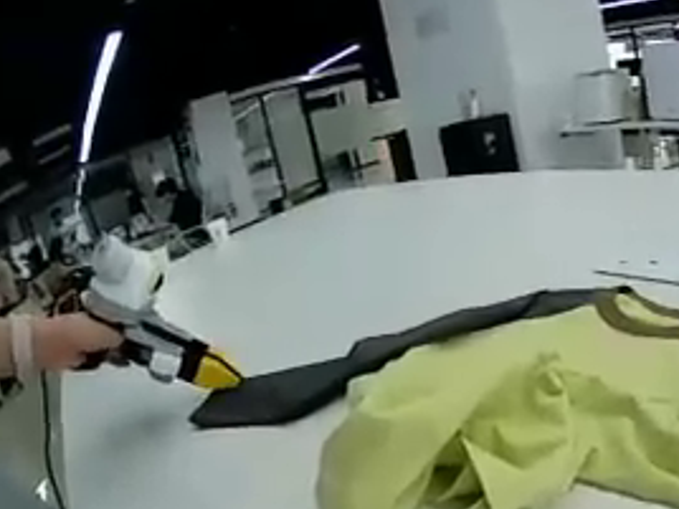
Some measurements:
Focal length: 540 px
1. distance from camera to the spot at (x=252, y=112)?
20.6 feet
2. distance from camera to the spot at (x=150, y=333)?
1.7 feet
3. distance from camera to the brown collar at (x=667, y=312)?
1.3 feet
